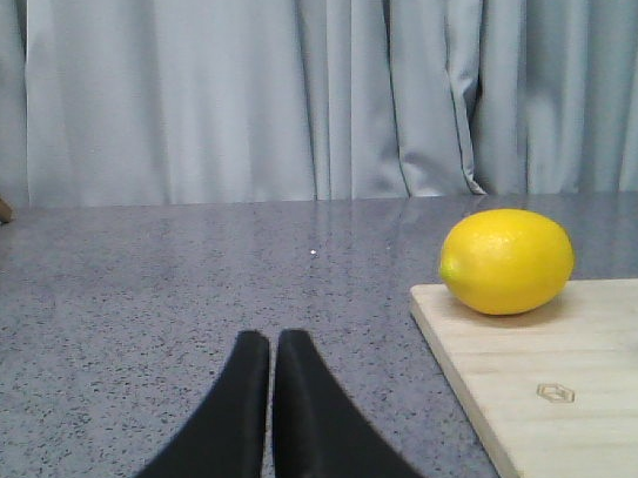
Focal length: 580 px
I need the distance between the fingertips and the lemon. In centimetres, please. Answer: 26 cm.
